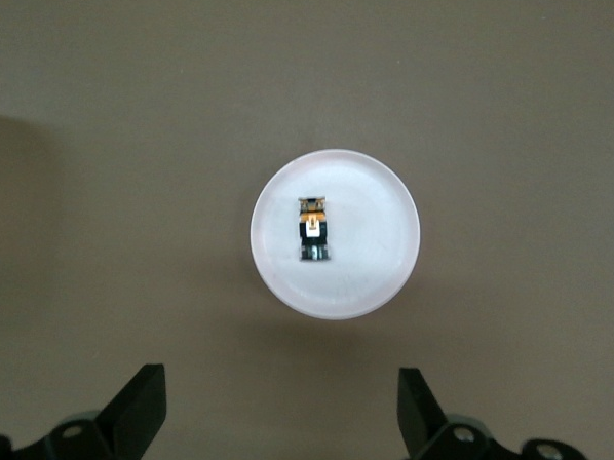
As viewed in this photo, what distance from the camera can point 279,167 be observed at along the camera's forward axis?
0.449m

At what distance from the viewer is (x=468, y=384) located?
455mm

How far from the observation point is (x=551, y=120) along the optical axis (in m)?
0.430

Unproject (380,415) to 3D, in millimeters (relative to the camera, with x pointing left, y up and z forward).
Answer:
(-87, -218, 463)

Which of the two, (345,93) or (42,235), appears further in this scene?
(42,235)

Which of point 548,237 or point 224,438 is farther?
point 224,438

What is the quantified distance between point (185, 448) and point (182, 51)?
18.32 inches

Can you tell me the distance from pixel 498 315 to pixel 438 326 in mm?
69

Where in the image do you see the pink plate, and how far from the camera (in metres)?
(381, 273), 0.444 metres

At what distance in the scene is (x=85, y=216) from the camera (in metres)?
0.464

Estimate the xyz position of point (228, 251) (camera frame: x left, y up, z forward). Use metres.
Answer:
(0.090, -0.024, 0.459)

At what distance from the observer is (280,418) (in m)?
0.470

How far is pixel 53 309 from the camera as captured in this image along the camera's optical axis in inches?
18.67

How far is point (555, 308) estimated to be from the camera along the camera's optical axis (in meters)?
0.444

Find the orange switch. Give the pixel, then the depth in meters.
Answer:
(314, 230), 0.426 meters

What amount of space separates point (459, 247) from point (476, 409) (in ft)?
0.628

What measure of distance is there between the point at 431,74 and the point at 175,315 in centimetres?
40.0

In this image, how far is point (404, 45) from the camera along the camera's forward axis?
432 millimetres

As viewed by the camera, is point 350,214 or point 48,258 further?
point 48,258
